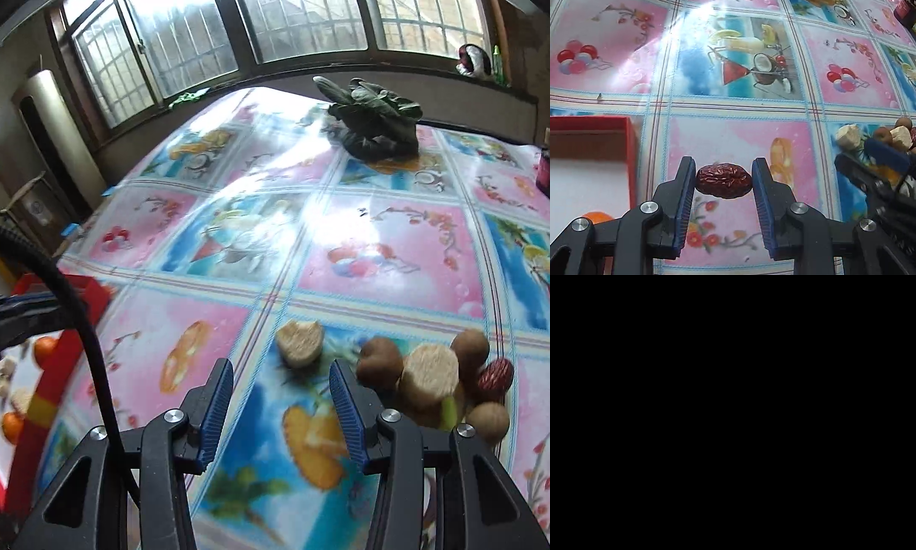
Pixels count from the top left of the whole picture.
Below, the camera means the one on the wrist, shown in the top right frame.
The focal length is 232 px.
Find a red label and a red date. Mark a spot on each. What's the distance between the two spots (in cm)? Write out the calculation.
Red label: at (907, 7), depth ≈ 33.5 cm
Red date: at (723, 180), depth ≈ 11.5 cm
Difference across the image ≈ 46.4 cm
Depth difference = 33.5 − 11.5 = 22.0 cm
Distance = √(difference across the image² + depth difference²) = √(46.4² + 22.0²) = 51.4 cm
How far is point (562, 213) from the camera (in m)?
0.138
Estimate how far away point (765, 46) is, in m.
0.256
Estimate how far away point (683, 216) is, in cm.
8.2
